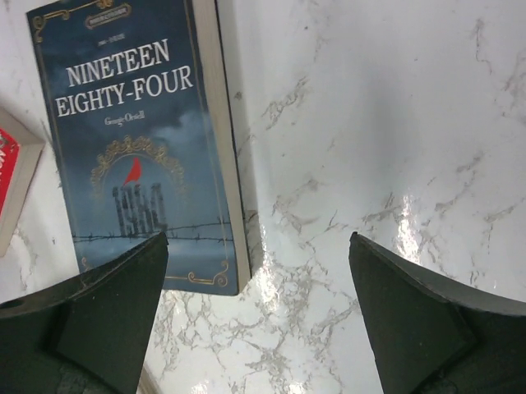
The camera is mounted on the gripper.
Operator: Please report the left/right offset of the book @ (132,69) from the gripper. Use cm. Positive means left.
Robot: 8.2
Operator: Along the gripper's forward direction, how far do the fingertips have left to the book @ (132,69)? Use cm.
Robot: 12.0
